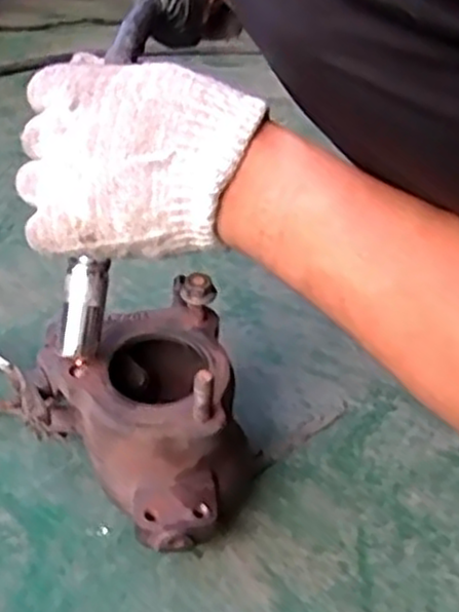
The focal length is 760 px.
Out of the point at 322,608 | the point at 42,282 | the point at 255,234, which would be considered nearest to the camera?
the point at 255,234

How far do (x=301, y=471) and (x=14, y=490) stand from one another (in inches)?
7.02

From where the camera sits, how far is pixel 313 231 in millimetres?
334

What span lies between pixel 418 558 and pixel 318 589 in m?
0.062

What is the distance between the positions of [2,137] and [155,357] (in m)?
0.642

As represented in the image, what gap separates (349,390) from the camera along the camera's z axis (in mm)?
561

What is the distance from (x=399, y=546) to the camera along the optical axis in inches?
17.25

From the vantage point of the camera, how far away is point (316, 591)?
411 millimetres

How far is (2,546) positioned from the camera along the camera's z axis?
1.406 feet

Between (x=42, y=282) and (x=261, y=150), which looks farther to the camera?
(x=42, y=282)

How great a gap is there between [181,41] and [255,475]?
272 millimetres

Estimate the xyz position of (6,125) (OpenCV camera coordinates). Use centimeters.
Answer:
(-30.8, -24.9, 103.7)

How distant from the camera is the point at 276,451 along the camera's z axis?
503mm

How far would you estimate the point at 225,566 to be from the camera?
0.423 m

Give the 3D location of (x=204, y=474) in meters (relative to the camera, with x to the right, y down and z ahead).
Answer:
(-0.014, 0.093, 0.424)

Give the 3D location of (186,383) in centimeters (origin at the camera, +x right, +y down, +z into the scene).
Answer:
(-2.6, 4.6, 45.6)

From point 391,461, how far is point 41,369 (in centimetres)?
23.3

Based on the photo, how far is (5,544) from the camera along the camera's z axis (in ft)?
1.410

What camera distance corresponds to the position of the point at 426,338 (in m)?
0.304

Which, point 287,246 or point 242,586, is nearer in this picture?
point 287,246

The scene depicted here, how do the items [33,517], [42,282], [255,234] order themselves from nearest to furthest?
[255,234] < [33,517] < [42,282]

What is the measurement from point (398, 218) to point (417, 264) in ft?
0.078

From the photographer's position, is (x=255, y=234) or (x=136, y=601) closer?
(x=255, y=234)
